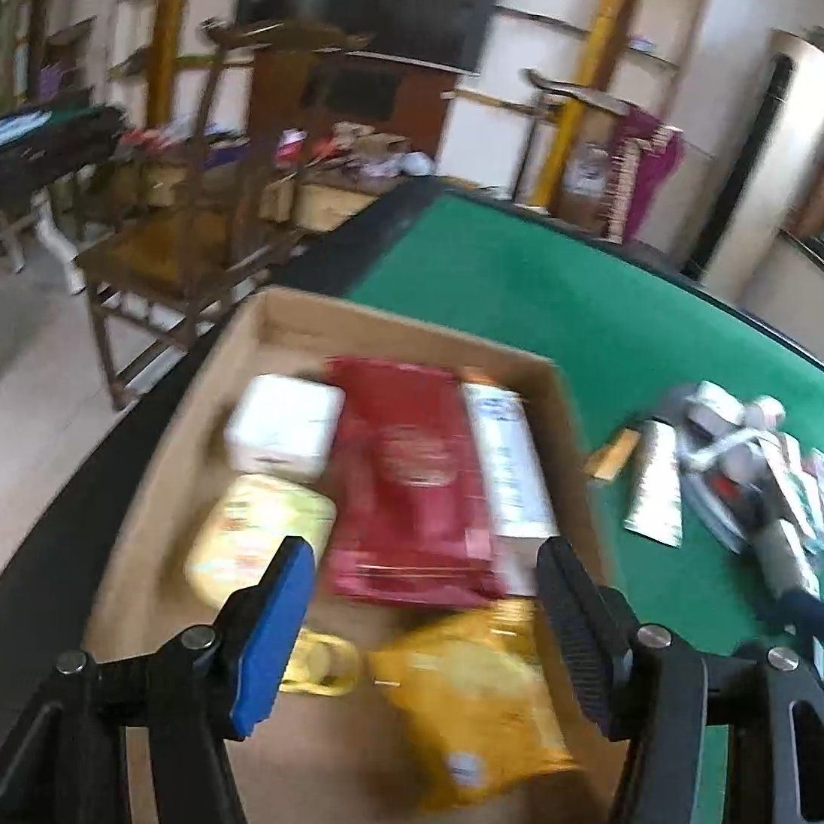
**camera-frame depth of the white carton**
Somewhere near 22.3 centimetres.

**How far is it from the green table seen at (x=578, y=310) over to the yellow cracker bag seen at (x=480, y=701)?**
41.5 centimetres

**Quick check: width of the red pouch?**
7.7 centimetres

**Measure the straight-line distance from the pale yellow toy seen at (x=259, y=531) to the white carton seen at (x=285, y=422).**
Around 6.1 centimetres.

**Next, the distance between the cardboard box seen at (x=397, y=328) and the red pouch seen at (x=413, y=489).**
I get 12.0 centimetres.

